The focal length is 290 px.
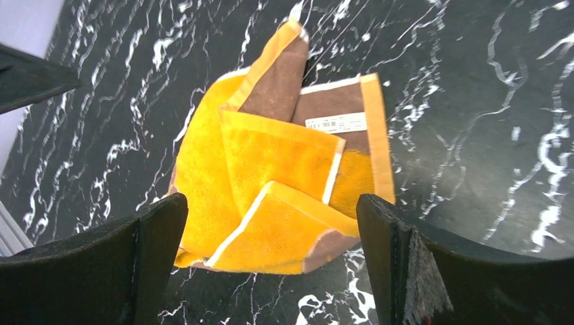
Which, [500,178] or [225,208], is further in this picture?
[225,208]

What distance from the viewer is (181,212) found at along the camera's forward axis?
0.140m

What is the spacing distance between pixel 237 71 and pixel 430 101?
0.646 feet

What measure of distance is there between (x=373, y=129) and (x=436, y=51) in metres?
0.081

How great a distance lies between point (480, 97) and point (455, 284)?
0.208 metres

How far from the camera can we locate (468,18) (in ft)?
0.758

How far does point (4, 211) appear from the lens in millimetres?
504

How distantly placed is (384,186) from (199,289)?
0.740ft

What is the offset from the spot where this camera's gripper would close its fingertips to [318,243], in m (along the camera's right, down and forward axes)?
(0.033, 0.044, 0.082)

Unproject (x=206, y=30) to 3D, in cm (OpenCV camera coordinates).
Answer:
(-9.5, -15.9, 34.3)

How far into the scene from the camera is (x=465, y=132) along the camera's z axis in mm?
226

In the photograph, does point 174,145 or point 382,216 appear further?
point 174,145

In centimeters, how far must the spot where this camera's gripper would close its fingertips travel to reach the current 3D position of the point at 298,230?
9.5

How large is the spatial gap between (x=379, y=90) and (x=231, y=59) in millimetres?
167

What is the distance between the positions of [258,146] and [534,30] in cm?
23.2

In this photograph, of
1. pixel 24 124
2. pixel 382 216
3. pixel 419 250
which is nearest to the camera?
pixel 419 250

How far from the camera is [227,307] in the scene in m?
0.303

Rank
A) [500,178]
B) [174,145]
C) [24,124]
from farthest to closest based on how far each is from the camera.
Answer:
[24,124] → [174,145] → [500,178]

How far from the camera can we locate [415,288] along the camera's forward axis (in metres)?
0.085

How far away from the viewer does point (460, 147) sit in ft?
0.744

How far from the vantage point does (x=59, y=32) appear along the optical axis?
1.555ft

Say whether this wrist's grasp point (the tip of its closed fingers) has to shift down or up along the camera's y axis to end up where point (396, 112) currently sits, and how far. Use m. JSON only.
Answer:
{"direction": "up", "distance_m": 0.063}

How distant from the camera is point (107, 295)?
0.080m

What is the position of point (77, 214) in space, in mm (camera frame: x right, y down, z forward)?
(-302, 71, 418)

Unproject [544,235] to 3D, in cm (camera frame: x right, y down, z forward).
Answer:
(17.9, 4.8, 20.1)

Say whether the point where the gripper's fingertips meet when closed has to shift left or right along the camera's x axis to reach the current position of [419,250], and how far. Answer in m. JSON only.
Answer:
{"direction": "right", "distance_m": 0.046}
